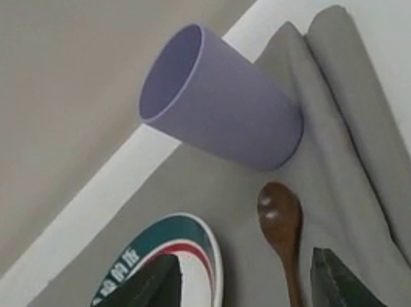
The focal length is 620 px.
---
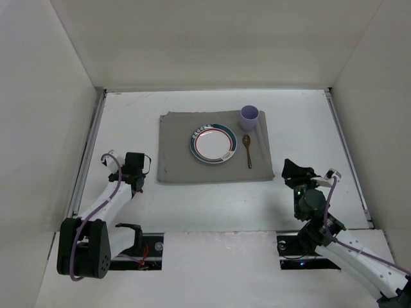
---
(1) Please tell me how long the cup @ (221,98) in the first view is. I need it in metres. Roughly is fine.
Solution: My estimate is 0.12 m.
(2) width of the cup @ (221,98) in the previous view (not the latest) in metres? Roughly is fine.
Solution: That'd be about 0.07 m.
